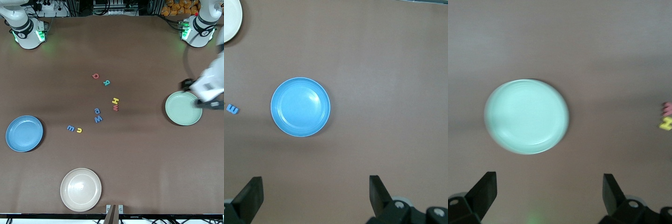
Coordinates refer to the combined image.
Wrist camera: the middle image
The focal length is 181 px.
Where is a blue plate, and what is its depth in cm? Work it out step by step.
Position in the image: (300, 107)
Edges: (279, 85), (321, 128)
Size in pixels = √((321 - 279)² + (128 - 85)²) = 60 px
Real size ≈ 19.7 cm
Depth = focal length × real size / size in pixels = 181 × 19.7 / 60 = 59.4 cm
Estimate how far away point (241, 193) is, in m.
0.12
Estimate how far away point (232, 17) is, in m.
0.60
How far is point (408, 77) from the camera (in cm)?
61.0
